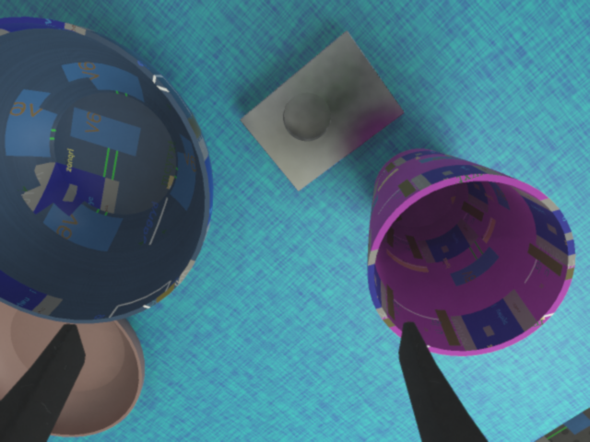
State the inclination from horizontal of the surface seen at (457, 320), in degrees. 84
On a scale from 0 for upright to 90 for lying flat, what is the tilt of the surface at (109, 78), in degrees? 41
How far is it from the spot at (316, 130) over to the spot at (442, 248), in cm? 11
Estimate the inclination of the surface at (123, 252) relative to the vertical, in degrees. 35
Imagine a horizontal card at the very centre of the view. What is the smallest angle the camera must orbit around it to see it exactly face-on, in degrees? 21
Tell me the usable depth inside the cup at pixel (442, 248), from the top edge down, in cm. 12
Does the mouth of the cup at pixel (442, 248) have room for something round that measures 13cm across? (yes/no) no
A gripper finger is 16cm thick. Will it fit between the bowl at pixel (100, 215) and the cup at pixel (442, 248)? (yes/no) no
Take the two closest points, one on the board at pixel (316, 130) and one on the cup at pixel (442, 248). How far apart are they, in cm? 2
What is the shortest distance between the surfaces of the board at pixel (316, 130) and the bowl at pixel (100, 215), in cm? 3
